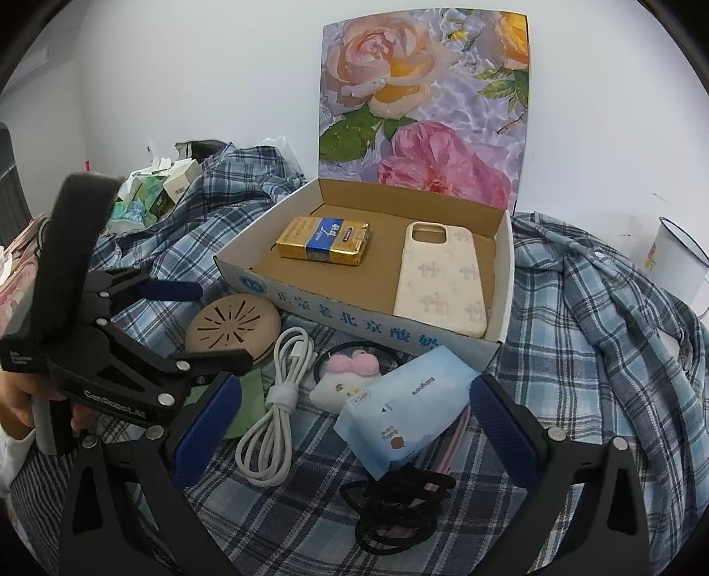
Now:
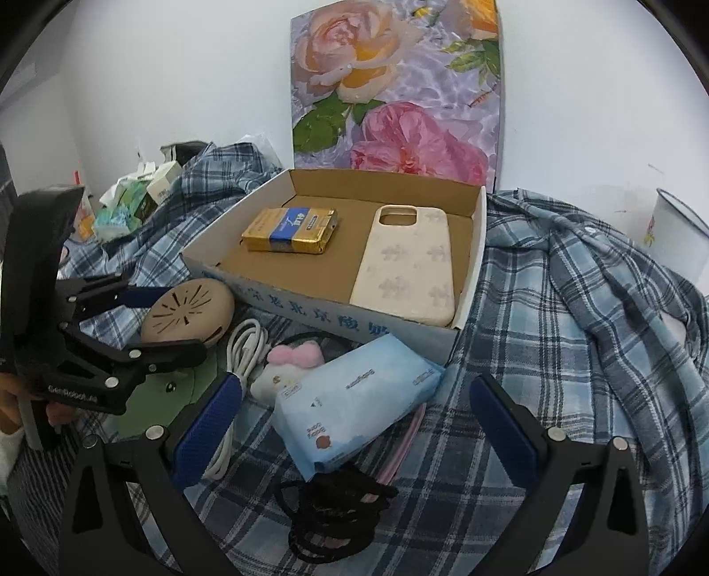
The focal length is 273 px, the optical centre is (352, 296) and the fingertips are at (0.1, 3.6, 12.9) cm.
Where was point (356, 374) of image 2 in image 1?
[419, 381]
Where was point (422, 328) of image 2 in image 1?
[468, 341]
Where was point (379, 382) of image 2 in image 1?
[439, 388]
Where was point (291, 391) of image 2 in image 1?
[360, 398]
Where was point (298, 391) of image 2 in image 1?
[368, 398]
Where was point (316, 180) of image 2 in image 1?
[345, 191]
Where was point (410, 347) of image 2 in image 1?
[460, 357]
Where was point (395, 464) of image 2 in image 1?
[447, 460]
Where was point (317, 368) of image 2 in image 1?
[380, 377]
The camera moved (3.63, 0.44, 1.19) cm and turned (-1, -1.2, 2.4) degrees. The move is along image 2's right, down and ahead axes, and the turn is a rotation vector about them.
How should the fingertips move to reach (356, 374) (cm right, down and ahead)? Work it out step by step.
Same point in image 1: (419, 381)
Lens distortion: small
Without the rotation = (419, 381) rotated by (1, 1.2, -2.4) degrees = (428, 373)
Parallax in x = 428 - 356 = 72 px
Pixels from centre = 428 - 352 = 76 px
Depth = (focal length × move right - pixels from centre × move ahead) / parallax = (273 × 3.63 - 76 × 1.19) / 72 = (990.99 - 90.44) / 72 = 900.55 / 72 = 12.5 cm
Right of the camera = (x - centre x) × depth / focal length = (356 - 352) × 12.5 / 273 = 0.2 cm
Down from the camera = (y - centre y) × depth / focal length = (374 - 296) × 12.5 / 273 = 3.6 cm
Offset = (right, down, depth) - fingertips = (0.2, 3.6, 12.5) - (0.1, 3.6, 12.9) = (0.1, 0.0, -0.4) cm
Between the fingers? yes
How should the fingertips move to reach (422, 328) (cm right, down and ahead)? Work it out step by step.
Same point in image 1: (468, 341)
Lens distortion: too large to triangulate
Depth ≈ 12.3 cm
Right of the camera = (x - centre x) × depth / focal length = (422 - 352) × 12.3 / 273 = 3.2 cm
Down from the camera = (y - centre y) × depth / focal length = (328 - 296) × 12.3 / 273 = 1.4 cm
Offset = (right, down, depth) - fingertips = (3.2, 1.4, 12.3) - (0.1, 3.6, 12.9) = (3.1, -2.2, -0.6) cm
Between the fingers? no
